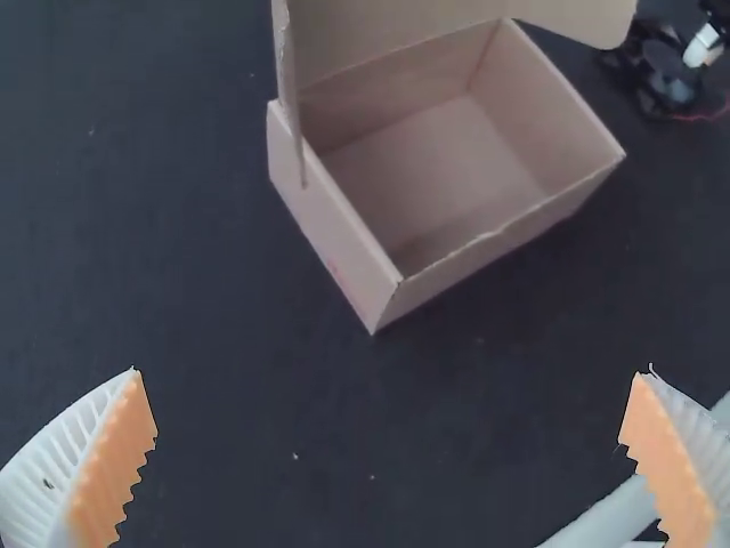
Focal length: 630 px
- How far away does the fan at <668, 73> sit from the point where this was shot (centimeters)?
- Around 46.5 centimeters.
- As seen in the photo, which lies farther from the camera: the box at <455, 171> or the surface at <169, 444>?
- The box at <455, 171> is farther.
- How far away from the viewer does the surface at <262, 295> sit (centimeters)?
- Looks like 38.0 centimeters.
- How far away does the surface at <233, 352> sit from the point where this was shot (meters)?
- Depth: 0.365 meters.
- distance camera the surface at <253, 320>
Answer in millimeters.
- Estimated at 374 millimeters.
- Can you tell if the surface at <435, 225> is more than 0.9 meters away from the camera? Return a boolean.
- False
